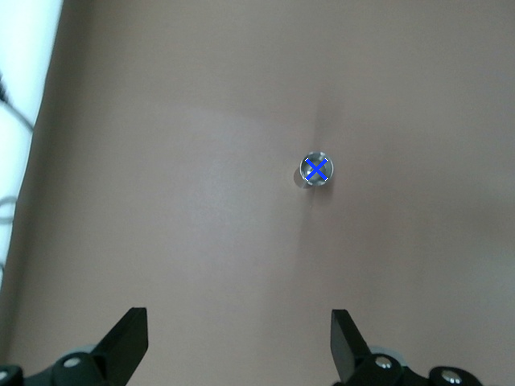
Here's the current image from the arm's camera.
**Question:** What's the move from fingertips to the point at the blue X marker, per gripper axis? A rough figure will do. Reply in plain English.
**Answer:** Approximately 9 cm to the right, 8 cm up and 30 cm forward.

